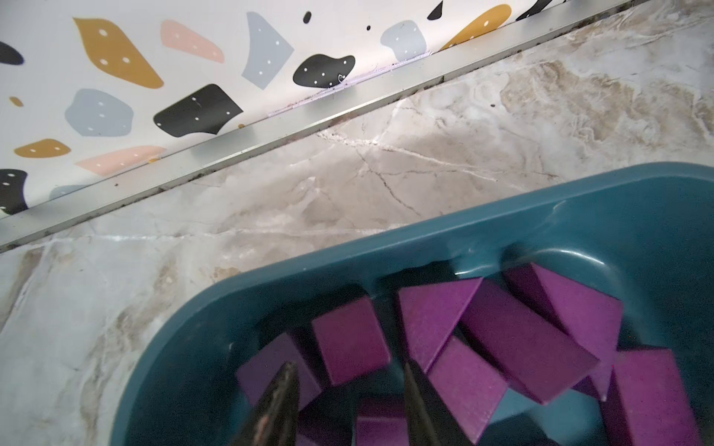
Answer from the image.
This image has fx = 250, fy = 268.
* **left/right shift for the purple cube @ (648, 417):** right 5.0 inches
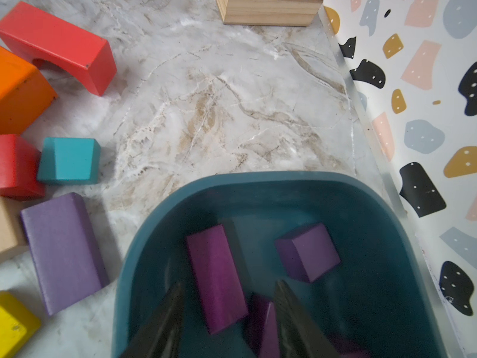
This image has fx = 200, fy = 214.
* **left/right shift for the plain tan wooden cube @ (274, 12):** right 1.9 inches
